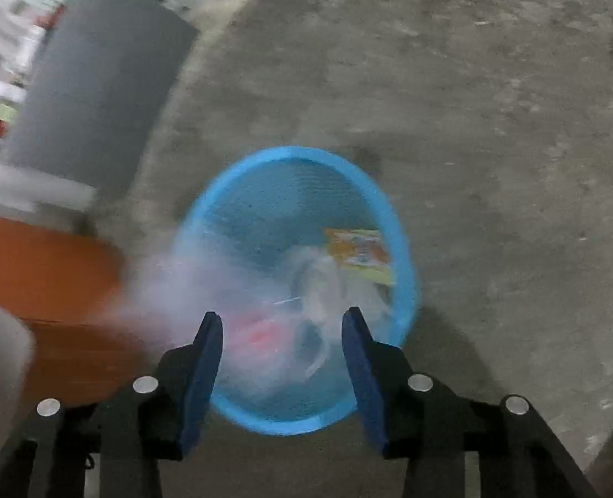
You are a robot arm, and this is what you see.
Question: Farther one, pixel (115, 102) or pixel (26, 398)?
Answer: pixel (115, 102)

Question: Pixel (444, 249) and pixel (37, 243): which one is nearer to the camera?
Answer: pixel (444, 249)

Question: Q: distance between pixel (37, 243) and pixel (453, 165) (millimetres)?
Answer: 921

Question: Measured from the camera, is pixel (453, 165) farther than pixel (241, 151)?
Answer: no

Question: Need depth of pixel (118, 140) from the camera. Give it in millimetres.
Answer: 766

